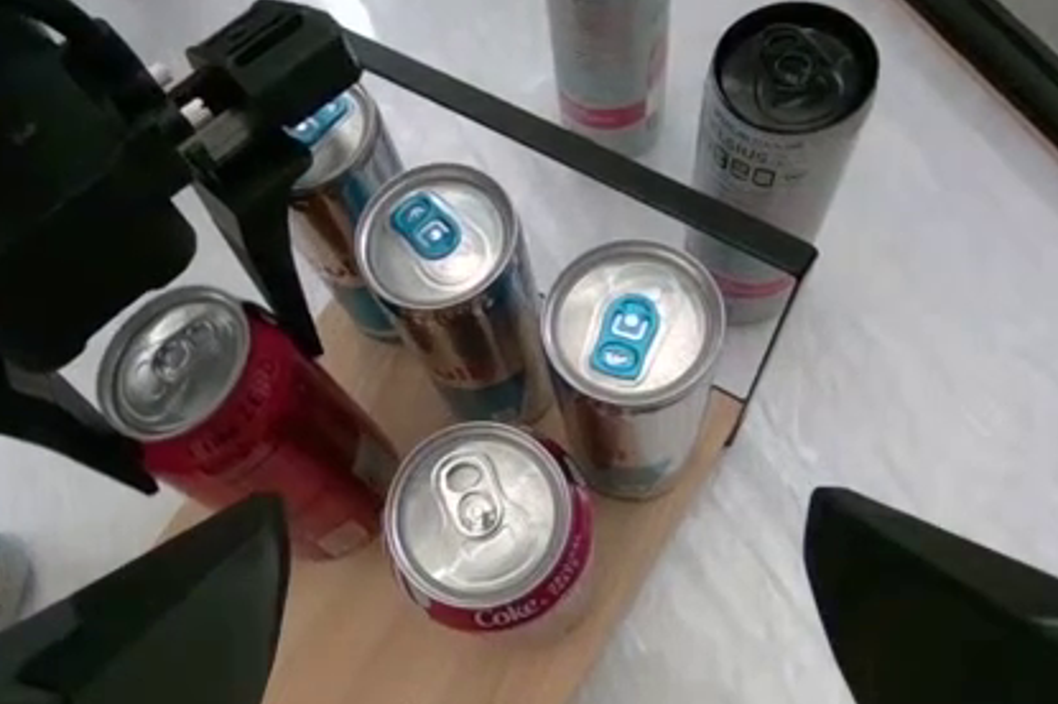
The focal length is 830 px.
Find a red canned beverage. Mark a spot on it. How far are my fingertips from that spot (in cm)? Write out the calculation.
Where the fingertips would meet: pixel (551, 546), depth ≈ 10.9 cm
Red canned beverage: pixel (490, 531), depth ≈ 23.7 cm
Ahead = object depth - fingertip depth = 23.7 - 10.9 = 12.8 cm
Right of the fingertips ≈ -0.5 cm
Down from the fingertips ≈ 1.7 cm
Straight-line distance = √(ahead² + right² + down²) = √(12.8² + (-0.5)² + 1.7²) = 12.9 cm
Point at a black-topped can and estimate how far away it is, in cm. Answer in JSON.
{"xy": [791, 77], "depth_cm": 28.3}
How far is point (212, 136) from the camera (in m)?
0.23
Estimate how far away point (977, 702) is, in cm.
7.9
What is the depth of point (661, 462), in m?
0.29
